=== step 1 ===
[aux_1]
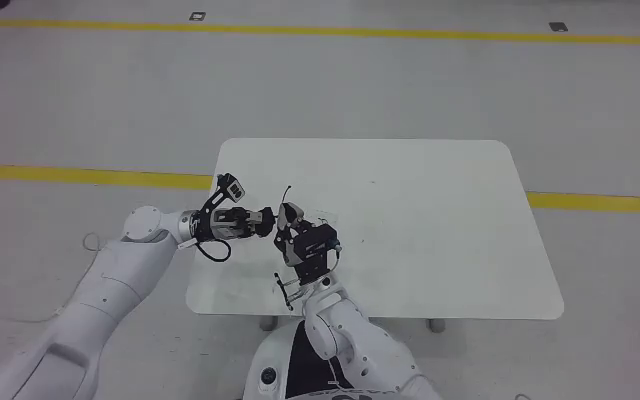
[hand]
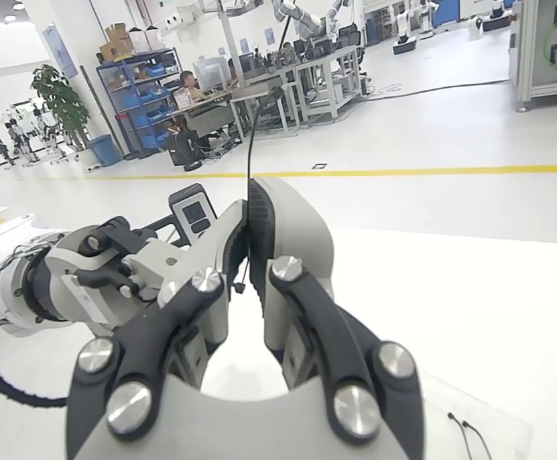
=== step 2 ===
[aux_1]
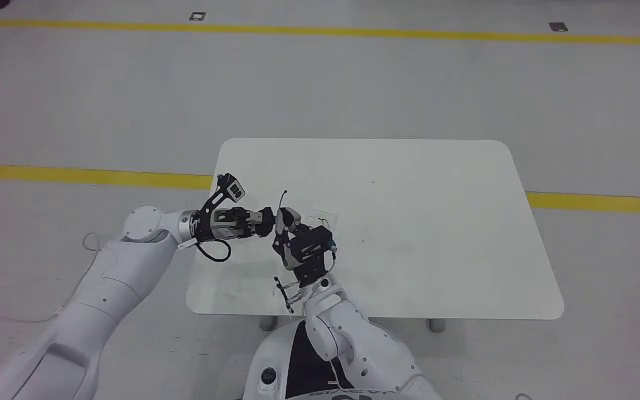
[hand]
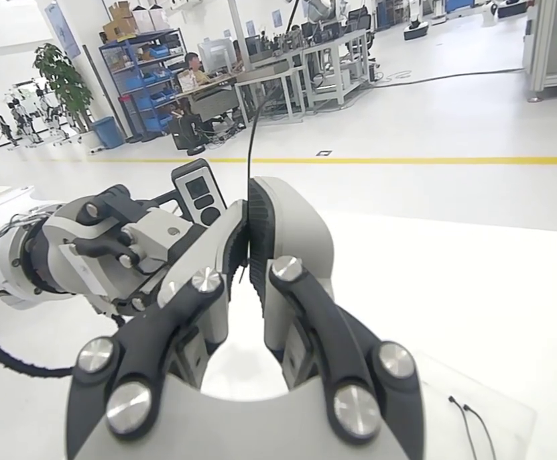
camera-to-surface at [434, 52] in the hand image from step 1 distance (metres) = 5.22
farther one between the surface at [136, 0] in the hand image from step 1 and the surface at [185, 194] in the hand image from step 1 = surface at [136, 0] in the hand image from step 1
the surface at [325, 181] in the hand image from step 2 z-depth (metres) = 2.29
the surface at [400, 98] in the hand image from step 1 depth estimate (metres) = 4.04
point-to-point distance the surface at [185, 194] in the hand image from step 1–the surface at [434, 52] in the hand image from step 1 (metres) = 6.46
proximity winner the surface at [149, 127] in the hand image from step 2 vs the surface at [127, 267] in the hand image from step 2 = surface at [127, 267] in the hand image from step 2
